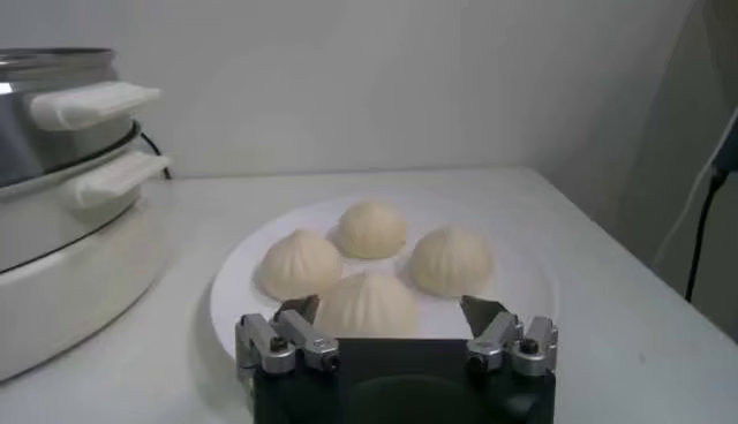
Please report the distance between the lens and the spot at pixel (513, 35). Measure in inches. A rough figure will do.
21 inches
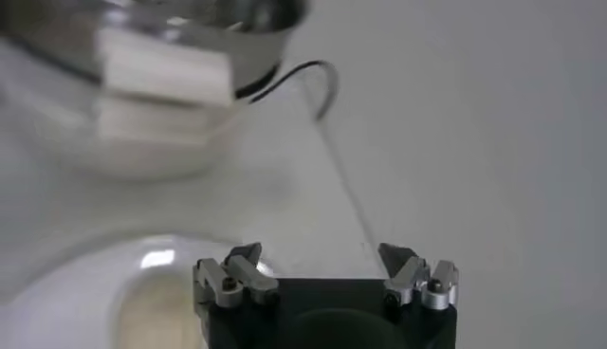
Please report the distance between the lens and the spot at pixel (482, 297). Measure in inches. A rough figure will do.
14 inches
